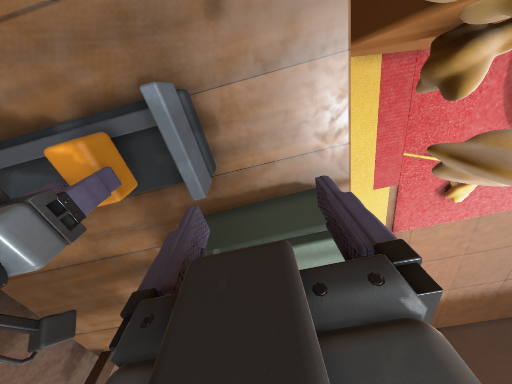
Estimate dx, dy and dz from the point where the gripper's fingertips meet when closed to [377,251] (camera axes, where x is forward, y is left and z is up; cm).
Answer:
(-7.9, -4.8, -1.3)

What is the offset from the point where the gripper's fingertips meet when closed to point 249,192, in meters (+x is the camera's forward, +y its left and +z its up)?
(0.226, 0.016, 0.010)

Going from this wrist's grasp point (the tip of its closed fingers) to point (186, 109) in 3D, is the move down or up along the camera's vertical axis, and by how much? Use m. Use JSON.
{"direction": "up", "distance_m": 0.134}

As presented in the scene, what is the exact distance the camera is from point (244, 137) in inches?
13.03

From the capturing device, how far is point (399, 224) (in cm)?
130.5

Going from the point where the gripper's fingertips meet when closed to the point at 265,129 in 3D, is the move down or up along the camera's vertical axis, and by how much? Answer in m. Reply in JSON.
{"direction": "up", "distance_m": 0.118}

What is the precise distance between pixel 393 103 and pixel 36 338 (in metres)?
1.280

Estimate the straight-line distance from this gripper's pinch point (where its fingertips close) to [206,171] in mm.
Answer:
189

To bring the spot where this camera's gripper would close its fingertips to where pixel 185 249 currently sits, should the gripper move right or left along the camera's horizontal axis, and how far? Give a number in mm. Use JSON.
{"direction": "left", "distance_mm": 45}

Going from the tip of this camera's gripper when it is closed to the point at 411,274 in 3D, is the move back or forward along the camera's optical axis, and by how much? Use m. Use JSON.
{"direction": "back", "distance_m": 0.089}

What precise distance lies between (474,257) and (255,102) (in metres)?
2.218

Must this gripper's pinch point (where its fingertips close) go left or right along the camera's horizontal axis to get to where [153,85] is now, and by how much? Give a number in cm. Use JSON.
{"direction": "left", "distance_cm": 11.9}

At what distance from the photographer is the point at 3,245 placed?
0.132 m

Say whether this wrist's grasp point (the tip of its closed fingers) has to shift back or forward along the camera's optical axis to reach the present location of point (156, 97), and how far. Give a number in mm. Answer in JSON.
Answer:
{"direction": "forward", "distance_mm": 64}

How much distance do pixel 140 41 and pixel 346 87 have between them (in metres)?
0.307

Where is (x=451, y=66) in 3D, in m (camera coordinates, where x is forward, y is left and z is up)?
(0.370, -0.380, 0.244)

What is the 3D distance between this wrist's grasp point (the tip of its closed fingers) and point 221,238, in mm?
192

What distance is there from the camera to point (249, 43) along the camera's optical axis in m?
0.268

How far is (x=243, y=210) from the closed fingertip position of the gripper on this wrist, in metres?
0.229

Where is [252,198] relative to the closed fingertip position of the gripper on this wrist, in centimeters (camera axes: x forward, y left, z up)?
(23.4, 1.0, -0.2)
